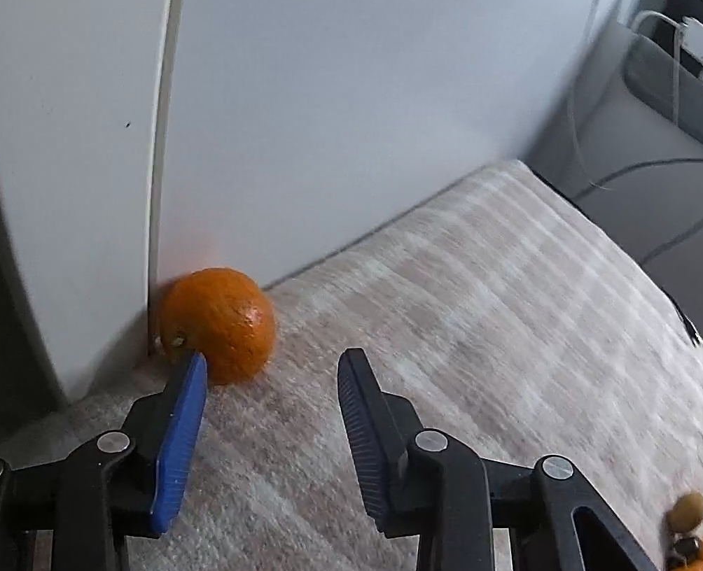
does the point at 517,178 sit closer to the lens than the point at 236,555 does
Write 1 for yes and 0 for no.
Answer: 0
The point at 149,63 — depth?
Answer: 6.8 cm or so.
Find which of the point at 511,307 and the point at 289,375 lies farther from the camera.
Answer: The farther one is the point at 511,307.
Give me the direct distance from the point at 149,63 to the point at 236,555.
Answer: Roughly 12.7 cm.
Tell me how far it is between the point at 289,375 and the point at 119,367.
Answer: Estimated: 6.0 cm.
